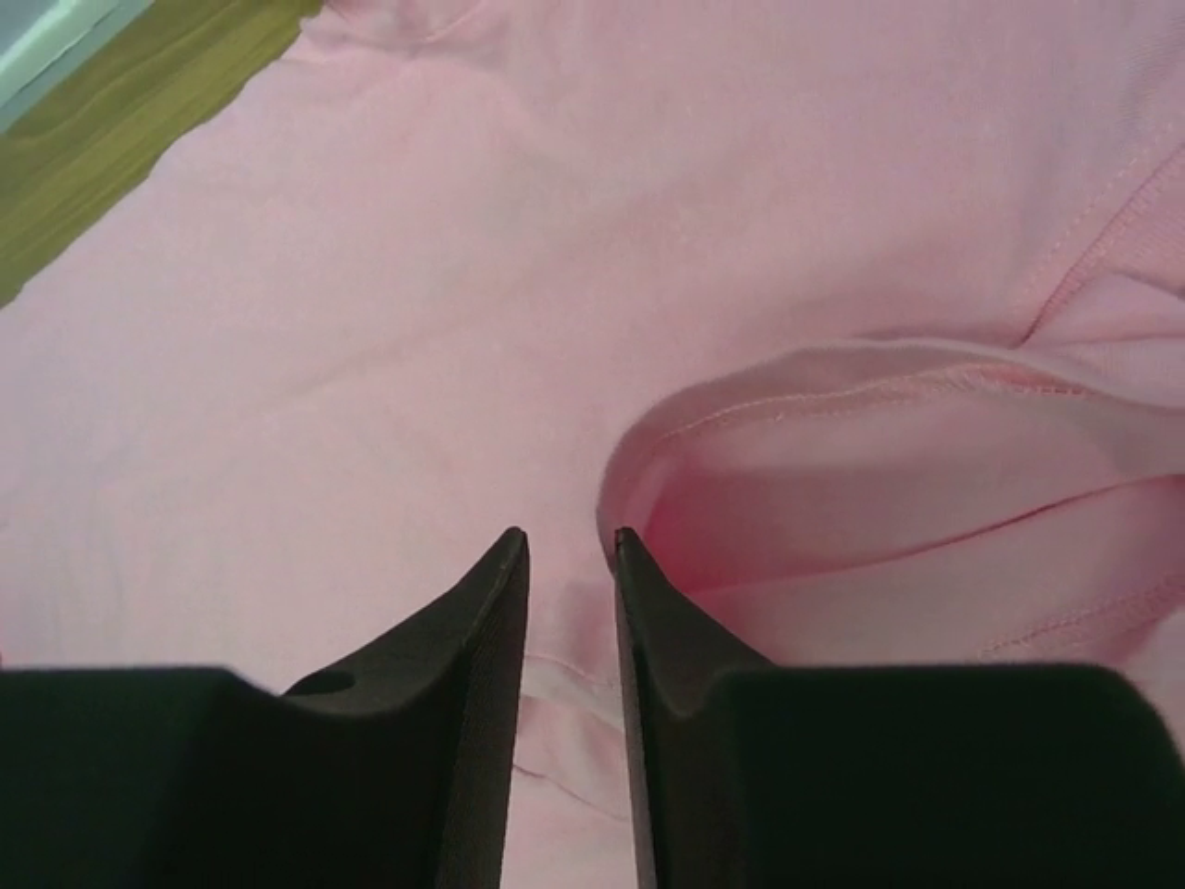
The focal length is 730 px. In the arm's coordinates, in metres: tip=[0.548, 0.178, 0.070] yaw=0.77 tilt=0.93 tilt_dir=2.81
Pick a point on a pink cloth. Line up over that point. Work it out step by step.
Pink cloth: pixel (800, 286)
Where the gripper would land: (651, 517)
Error right in the image ~ 0.035 m
Error up in the image ~ 0.054 m
Image right, in the arm's axes = (cos(yaw), sin(yaw)) = (cos(0.77), sin(0.77)) = (0.718, 0.696)
Image up, in the arm's axes = (-sin(yaw), cos(yaw)) = (-0.696, 0.718)
Move = error right * image right + error up * image up = 0.035 * (0.718, 0.696) + 0.054 * (-0.696, 0.718) = (-0.012, 0.063) m
Goal = tip + move = (0.548, 0.178) + (-0.012, 0.063) = (0.536, 0.241) m
Distance to move = sqrt((-0.012)**2 + 0.063**2) = 0.064 m
Already lined up (within 0.02 m)? 0.064 >= 0.02, so no
